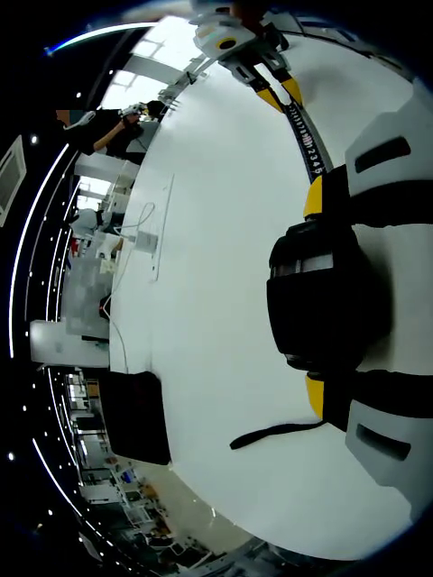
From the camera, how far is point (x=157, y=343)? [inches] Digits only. 15.1
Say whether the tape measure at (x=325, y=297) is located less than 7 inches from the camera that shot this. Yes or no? yes
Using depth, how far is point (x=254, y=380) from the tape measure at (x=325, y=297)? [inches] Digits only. 6.0
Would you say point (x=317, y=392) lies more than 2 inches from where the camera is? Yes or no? yes
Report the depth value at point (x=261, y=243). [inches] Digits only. 8.1
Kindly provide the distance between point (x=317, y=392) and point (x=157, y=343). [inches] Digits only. 14.1
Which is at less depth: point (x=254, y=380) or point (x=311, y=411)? point (x=311, y=411)
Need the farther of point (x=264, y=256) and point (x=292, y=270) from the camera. point (x=264, y=256)
